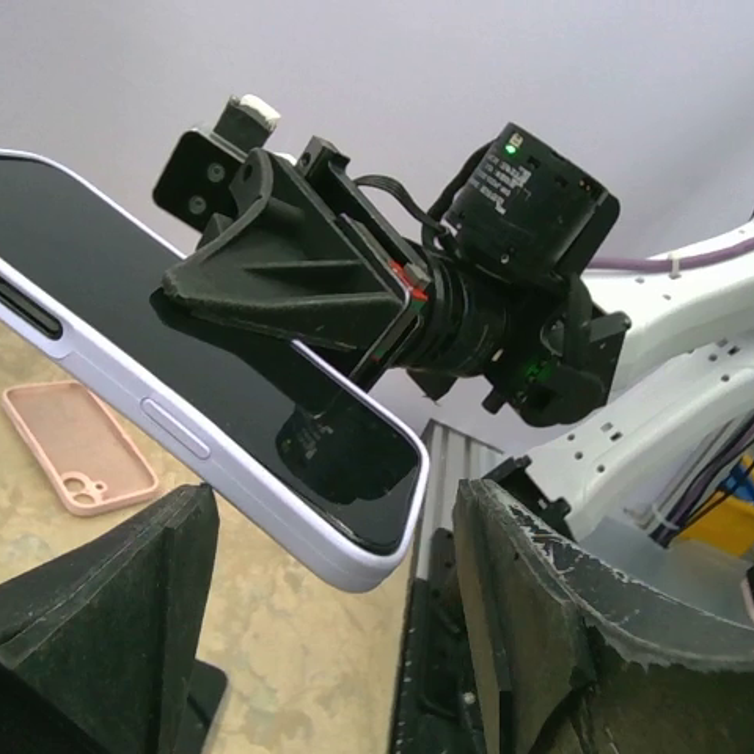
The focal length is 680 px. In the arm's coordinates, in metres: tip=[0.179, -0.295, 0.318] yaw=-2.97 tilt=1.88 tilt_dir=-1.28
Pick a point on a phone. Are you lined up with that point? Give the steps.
Phone: pixel (277, 431)
Spot straight below the gripper: (336, 499)
Error right in the image ~ -0.017 m
Error up in the image ~ 0.014 m
Image right, in the arm's axes = (cos(yaw), sin(yaw)) = (cos(-2.97), sin(-2.97)) = (-0.985, -0.171)
Image up, in the arm's axes = (-sin(yaw), cos(yaw)) = (0.171, -0.985)
Move = error right * image right + error up * image up = -0.017 * (-0.985, -0.171) + 0.014 * (0.171, -0.985) = (0.019, -0.011) m
Target = tip + move = (0.179, -0.295) + (0.019, -0.011) = (0.198, -0.306) m
Distance to move = sqrt(0.019**2 + (-0.011)**2) = 0.022 m
Lined up (within 0.02 m)? 0.022 >= 0.02, so no
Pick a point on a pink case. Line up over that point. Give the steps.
Pink case: pixel (101, 475)
Spot straight below the gripper: (336, 499)
Error right in the image ~ -0.113 m
Error up in the image ~ 0.323 m
Image right, in the arm's axes = (cos(yaw), sin(yaw)) = (cos(-2.97), sin(-2.97)) = (-0.985, -0.171)
Image up, in the arm's axes = (-sin(yaw), cos(yaw)) = (0.171, -0.985)
Move = error right * image right + error up * image up = -0.113 * (-0.985, -0.171) + 0.323 * (0.171, -0.985) = (0.167, -0.299) m
Target = tip + move = (0.179, -0.295) + (0.167, -0.299) = (0.346, -0.594) m
Distance to move = sqrt(0.167**2 + (-0.299)**2) = 0.342 m
Lined up to begin with (within 0.02 m)? 0.342 >= 0.02, so no
